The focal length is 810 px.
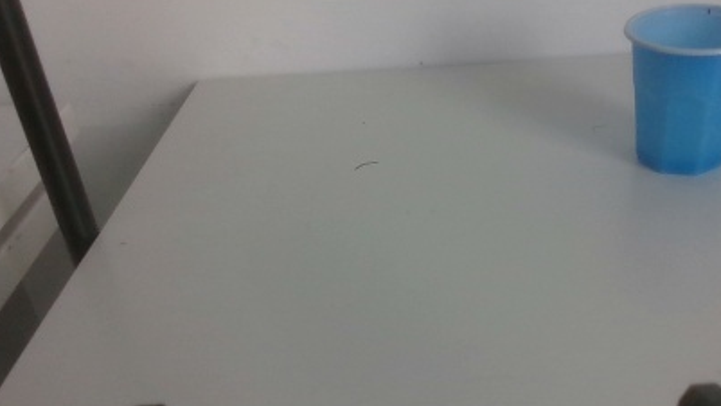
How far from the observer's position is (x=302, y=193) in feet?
1.571

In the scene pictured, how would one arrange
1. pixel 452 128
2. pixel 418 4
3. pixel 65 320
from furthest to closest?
1. pixel 418 4
2. pixel 452 128
3. pixel 65 320

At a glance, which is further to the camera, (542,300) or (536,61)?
(536,61)

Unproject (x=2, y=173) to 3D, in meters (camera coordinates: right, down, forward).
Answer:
(-0.226, -0.018, 0.538)

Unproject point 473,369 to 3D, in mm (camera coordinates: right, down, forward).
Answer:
(46, 68, 328)

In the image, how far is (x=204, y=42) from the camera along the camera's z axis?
2.113ft

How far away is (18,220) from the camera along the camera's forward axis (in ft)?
1.801

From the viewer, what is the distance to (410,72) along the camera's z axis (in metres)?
0.629

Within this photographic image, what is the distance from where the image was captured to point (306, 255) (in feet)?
1.376

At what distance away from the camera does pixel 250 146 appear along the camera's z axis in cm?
54.5

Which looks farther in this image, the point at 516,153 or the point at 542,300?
the point at 516,153

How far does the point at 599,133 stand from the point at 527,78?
0.105m

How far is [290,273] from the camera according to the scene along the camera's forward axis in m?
0.406

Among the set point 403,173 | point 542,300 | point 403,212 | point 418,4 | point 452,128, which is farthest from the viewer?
point 418,4

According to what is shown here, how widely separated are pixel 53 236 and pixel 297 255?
243mm

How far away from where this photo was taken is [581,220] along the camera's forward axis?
0.418m

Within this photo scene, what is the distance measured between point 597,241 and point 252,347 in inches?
6.95

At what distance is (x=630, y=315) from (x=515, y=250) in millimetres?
72

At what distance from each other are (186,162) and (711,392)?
45.8 cm

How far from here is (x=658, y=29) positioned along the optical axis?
45.2 cm

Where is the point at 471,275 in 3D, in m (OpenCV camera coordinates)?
(0.053, 0.035, 0.386)

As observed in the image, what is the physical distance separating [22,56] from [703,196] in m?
0.343

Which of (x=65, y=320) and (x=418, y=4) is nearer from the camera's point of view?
(x=65, y=320)
